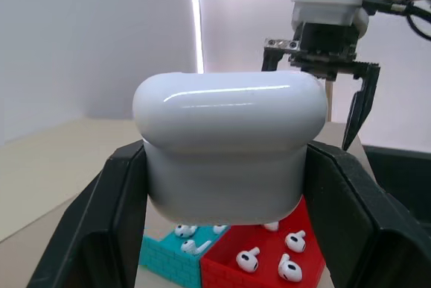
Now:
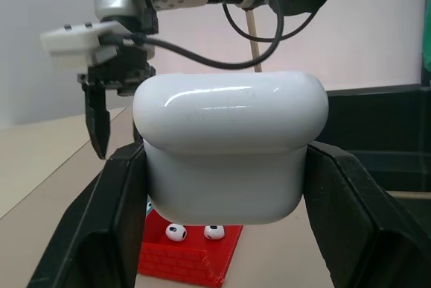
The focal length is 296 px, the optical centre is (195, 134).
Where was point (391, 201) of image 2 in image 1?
on the gripper
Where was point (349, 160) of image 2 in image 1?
on the gripper
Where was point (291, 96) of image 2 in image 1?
moved
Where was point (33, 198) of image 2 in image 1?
hidden
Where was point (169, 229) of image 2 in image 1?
[240, 256]
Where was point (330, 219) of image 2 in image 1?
on the gripper
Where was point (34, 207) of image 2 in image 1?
hidden
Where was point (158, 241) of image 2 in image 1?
[226, 266]
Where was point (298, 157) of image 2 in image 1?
on the gripper
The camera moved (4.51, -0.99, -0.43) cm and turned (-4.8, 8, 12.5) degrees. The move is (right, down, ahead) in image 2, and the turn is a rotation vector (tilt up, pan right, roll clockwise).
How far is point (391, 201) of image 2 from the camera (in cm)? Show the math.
Match in image 1: it moves with the camera, so can't triangulate
Depth by eye ≈ 6.4 cm
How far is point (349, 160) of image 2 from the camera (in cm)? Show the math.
Match in image 1: it moves with the camera, so can't triangulate
Depth by eye ≈ 7.7 cm
